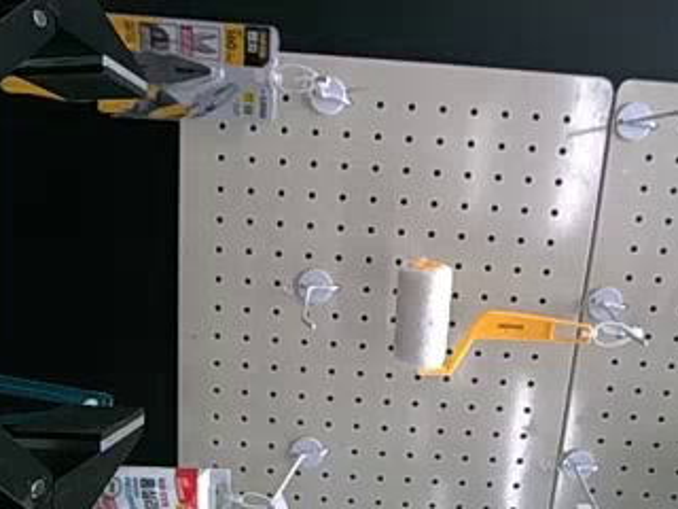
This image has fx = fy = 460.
Q: Find the depth of the plastic handle at (x=520, y=327).
A: 36.5 cm.
Q: Find the depth of pixel (x=176, y=60).
A: 34.4 cm.
Q: Find the depth of pixel (x=257, y=227).
A: 44.4 cm.
Q: Find the depth of pixel (x=490, y=104).
A: 41.5 cm.
Q: Find the depth of pixel (x=130, y=158).
A: 44.8 cm.
Q: Find the depth of pixel (x=37, y=266).
A: 47.2 cm.
